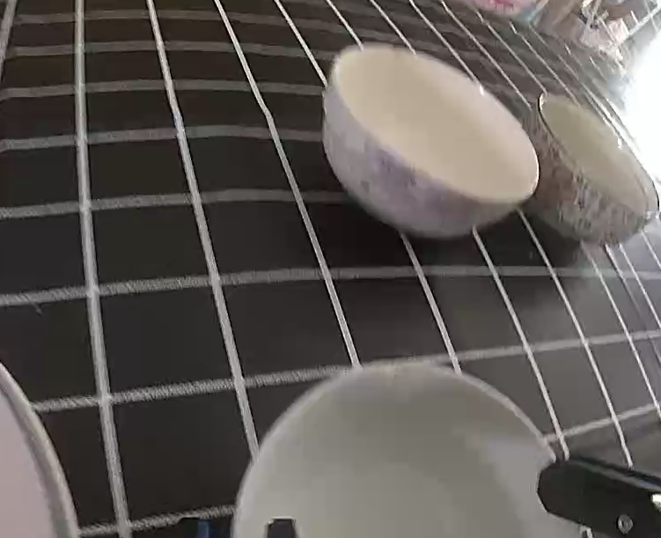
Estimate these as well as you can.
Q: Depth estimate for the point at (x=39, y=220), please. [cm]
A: 21.2 cm
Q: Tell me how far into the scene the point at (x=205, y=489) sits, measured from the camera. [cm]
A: 17.1 cm
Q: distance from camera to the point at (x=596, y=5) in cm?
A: 192.7 cm
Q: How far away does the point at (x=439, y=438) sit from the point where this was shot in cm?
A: 16.2 cm
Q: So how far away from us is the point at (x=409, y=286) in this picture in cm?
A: 26.1 cm
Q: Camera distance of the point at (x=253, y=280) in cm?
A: 23.1 cm
